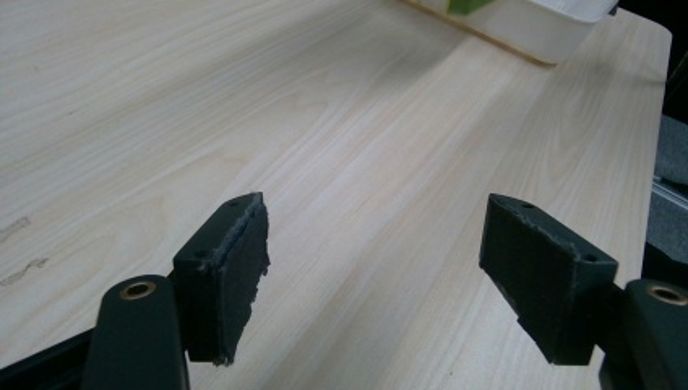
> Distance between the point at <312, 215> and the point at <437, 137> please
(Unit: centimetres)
about 11.8cm
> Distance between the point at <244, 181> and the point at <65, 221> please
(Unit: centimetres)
about 9.2cm
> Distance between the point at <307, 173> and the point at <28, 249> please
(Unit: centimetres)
about 14.6cm
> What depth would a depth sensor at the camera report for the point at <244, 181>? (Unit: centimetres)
about 21.1cm
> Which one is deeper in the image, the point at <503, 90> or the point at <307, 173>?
the point at <503, 90>
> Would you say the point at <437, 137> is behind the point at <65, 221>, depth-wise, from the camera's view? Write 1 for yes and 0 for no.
1
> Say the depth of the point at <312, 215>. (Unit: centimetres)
about 20.5cm
